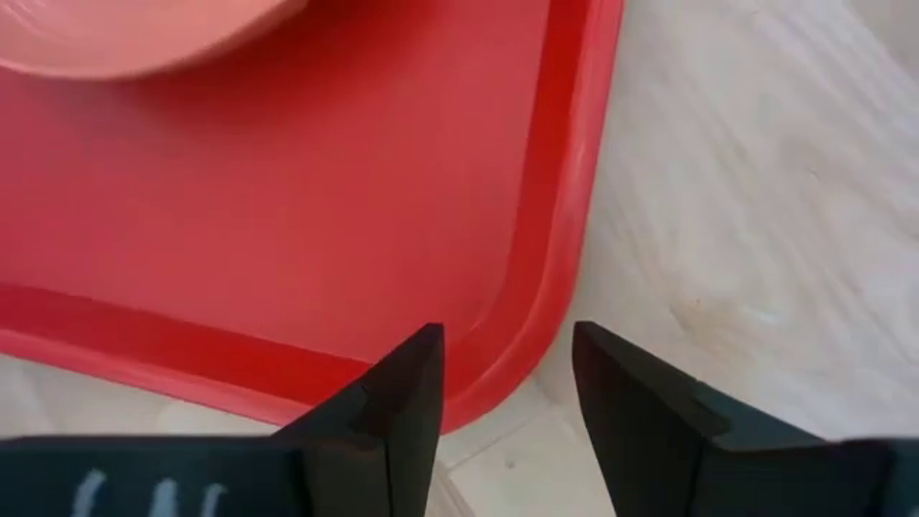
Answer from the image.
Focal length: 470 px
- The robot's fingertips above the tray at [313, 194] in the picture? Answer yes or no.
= No
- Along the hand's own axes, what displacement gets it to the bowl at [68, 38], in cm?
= 16.6 to the left, 7.4 up and 10.6 forward
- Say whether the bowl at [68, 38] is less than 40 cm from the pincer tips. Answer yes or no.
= Yes
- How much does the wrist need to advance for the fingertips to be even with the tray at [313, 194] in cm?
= 7.0
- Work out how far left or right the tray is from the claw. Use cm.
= 6.4 to the left
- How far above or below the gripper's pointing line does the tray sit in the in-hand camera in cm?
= 1.9 up
